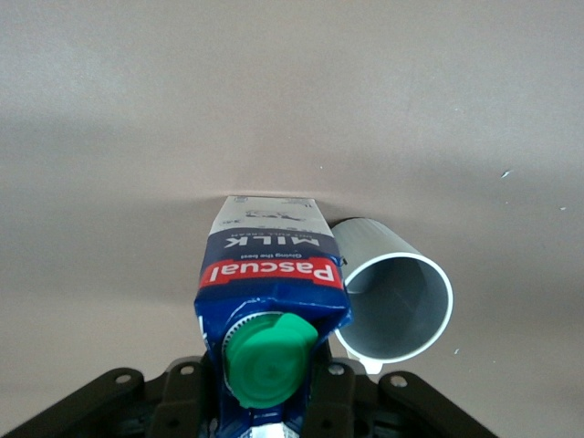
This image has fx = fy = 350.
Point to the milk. [270, 301]
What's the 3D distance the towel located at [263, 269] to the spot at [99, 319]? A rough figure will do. I can't find the towel in this picture.
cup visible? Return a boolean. True
